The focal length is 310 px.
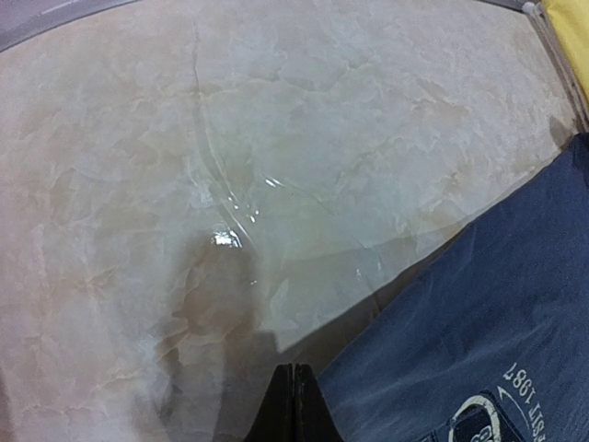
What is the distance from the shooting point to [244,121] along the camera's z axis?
16.7 cm

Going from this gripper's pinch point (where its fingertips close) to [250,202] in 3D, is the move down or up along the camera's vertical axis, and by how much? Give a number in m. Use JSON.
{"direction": "up", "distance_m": 0.060}

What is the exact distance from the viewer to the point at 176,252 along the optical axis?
0.489 ft

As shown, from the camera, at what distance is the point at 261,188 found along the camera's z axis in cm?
16.4

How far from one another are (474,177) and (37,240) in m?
0.282

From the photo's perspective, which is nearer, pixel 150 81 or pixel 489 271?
pixel 150 81

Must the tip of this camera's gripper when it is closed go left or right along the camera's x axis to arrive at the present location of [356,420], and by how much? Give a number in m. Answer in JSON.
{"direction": "right", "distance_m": 0.036}

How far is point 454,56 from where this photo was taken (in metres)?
0.216

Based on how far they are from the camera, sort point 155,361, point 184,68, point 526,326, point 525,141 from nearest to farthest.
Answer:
1. point 155,361
2. point 184,68
3. point 526,326
4. point 525,141

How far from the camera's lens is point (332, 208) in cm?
17.1

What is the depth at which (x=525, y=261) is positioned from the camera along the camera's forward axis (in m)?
0.194

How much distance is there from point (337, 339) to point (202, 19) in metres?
0.212

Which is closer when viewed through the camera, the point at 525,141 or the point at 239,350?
the point at 239,350

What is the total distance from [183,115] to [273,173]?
60 millimetres

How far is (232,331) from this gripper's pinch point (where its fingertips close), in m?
0.065

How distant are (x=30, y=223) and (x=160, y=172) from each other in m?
0.083

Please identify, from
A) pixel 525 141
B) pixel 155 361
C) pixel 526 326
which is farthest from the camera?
pixel 525 141

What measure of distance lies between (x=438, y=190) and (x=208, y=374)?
17.6cm

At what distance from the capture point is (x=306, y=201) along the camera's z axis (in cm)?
16.8

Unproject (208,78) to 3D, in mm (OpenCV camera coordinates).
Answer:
(-49, -80, 166)

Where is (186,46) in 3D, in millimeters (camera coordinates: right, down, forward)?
(-65, -104, 166)

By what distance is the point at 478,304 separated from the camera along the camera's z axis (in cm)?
17.9

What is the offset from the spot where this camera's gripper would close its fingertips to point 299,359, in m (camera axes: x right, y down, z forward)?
(0.004, 0.024, 0.062)

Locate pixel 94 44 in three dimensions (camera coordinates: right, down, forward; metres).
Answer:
(-0.127, -0.110, 0.152)

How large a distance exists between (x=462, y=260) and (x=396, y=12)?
198mm

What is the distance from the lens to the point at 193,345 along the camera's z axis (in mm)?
144
